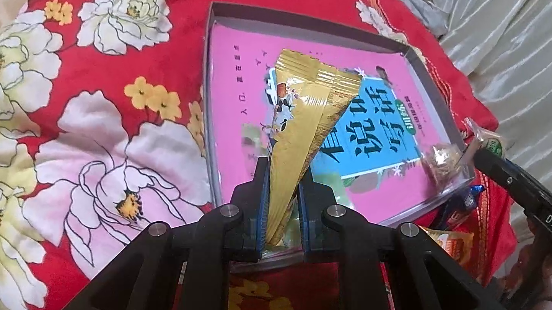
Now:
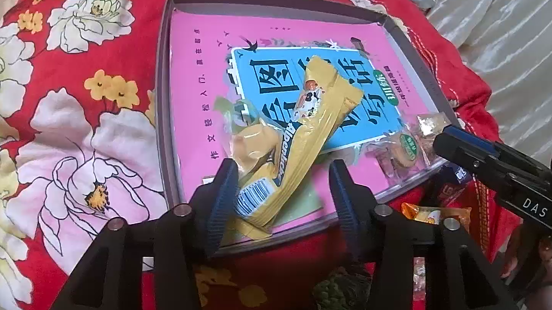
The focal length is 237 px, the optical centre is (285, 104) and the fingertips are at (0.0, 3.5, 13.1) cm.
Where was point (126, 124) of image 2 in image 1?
[168, 136]
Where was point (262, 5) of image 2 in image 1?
[297, 27]
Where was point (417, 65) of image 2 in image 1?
[434, 98]
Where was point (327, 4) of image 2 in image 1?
[356, 31]
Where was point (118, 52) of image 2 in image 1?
[158, 60]
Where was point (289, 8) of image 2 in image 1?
[322, 32]
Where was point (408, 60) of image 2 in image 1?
[426, 92]
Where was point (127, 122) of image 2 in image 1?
[169, 134]
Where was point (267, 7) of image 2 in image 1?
[302, 30]
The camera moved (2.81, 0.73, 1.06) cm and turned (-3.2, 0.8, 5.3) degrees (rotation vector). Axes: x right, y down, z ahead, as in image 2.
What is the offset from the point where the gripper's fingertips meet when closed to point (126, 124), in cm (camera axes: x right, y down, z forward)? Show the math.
Match in image 1: (168, 136)
Lens distortion: too large to triangulate
Estimated depth: about 12.8 cm
Right of the camera: about -10.3 cm
Down from the camera: about 1.3 cm
From the fingertips = (right, down, depth) - fingertips = (-10.3, 1.3, 12.8) - (0.0, 3.5, 13.1) = (-10.3, -2.2, -0.3) cm
Would closing now pinch that exact spot? no
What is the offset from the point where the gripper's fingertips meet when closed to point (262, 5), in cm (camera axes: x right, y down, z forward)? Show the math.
Match in image 1: (297, 27)
Lens distortion: too large to triangulate
Estimated depth: about 25.0 cm
Right of the camera: about -2.7 cm
Down from the camera: about -11.1 cm
From the fingertips = (right, down, depth) - fingertips = (-2.7, -11.1, 25.0) - (0.0, 3.5, 13.1) = (-2.7, -14.6, 11.9) cm
Would closing now pinch that exact spot? no
